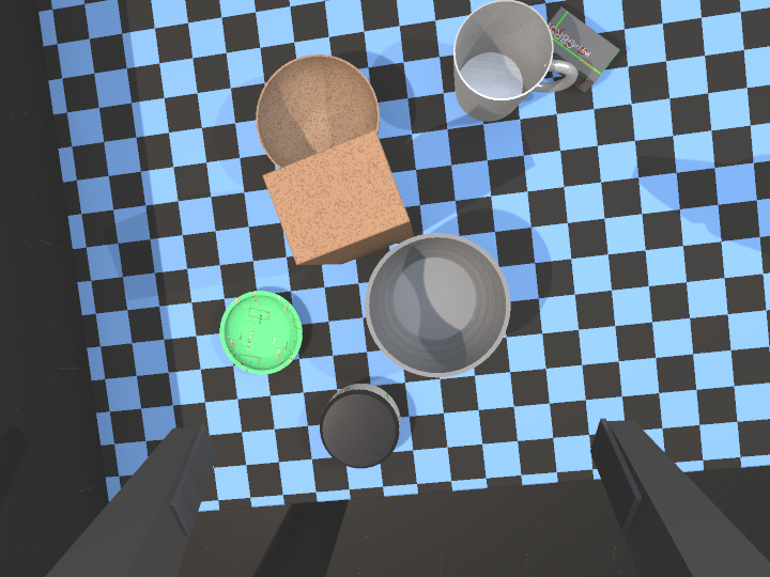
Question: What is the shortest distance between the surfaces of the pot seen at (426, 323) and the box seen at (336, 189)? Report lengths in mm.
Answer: About 5 mm

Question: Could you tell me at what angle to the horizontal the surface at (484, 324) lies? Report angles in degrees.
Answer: About 76°

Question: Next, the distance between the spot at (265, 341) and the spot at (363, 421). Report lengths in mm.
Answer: About 141 mm

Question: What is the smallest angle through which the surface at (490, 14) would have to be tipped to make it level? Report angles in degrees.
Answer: About 86°

